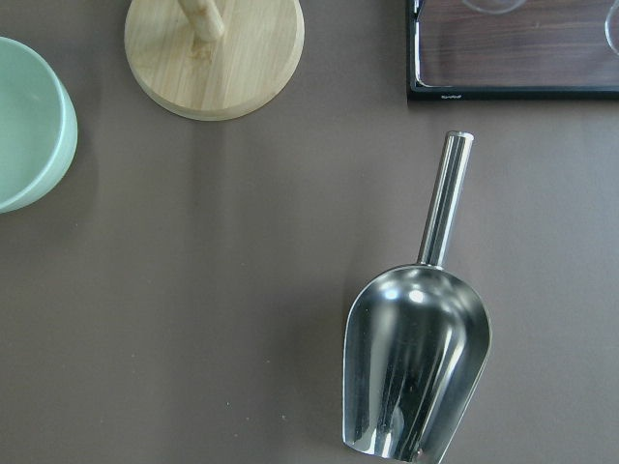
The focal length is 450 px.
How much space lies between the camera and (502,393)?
0.33m

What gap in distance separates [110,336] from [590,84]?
0.43 m

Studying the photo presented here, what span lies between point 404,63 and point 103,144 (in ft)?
0.85

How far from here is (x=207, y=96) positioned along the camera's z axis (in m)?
0.36

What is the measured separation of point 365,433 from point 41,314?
0.878ft

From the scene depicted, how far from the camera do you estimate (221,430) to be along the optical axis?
1.112 ft

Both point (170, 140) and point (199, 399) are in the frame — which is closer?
point (199, 399)

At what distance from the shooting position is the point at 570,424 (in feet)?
1.08

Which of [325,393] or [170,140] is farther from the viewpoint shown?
[170,140]

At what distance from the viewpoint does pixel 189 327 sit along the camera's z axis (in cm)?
35.0

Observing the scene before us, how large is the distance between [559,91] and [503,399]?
24.2 centimetres

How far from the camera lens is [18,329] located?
35.4cm

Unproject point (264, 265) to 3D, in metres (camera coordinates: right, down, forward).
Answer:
(-0.036, 0.028, 0.353)

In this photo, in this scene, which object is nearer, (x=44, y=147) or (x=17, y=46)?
(x=17, y=46)

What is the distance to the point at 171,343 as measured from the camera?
0.35 m

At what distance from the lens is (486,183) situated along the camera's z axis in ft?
1.16

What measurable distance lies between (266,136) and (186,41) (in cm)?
10.3

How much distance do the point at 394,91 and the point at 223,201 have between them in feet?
0.54

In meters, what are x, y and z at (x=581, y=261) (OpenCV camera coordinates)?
(0.209, 0.024, 0.344)

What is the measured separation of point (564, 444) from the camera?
328 millimetres

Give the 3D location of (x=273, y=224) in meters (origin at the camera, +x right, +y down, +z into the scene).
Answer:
(-0.030, -0.005, 0.357)
